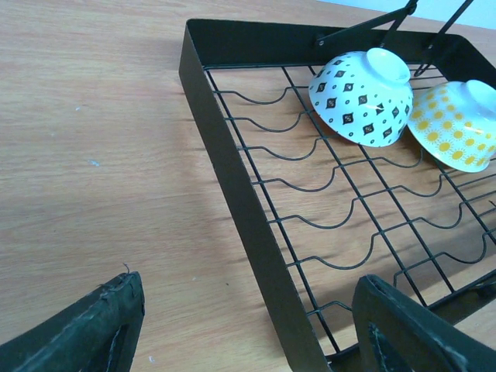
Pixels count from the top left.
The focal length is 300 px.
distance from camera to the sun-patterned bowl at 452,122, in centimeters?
31.9 cm.
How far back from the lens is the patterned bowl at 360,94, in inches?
11.3 in.
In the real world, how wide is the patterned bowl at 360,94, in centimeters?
10.2 cm.
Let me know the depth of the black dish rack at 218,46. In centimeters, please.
29.6 cm.
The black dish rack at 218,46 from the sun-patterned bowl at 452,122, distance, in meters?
0.256 m.
